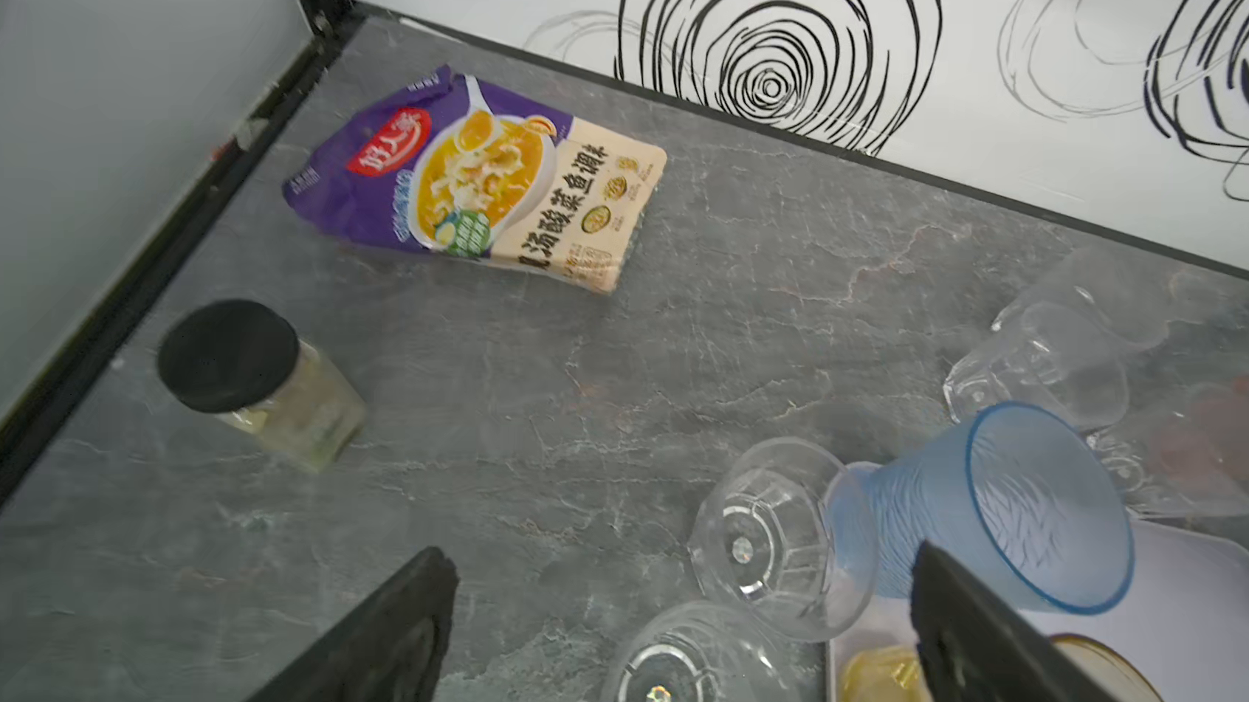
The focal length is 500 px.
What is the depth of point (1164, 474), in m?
0.43
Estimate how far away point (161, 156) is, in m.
0.35
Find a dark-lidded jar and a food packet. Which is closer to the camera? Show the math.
Dark-lidded jar: pixel (240, 371), depth ≈ 19.7 cm
Food packet: pixel (479, 182), depth ≈ 36.8 cm
Depths: 19.7 < 36.8
Closer: dark-lidded jar
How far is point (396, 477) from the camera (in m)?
0.28
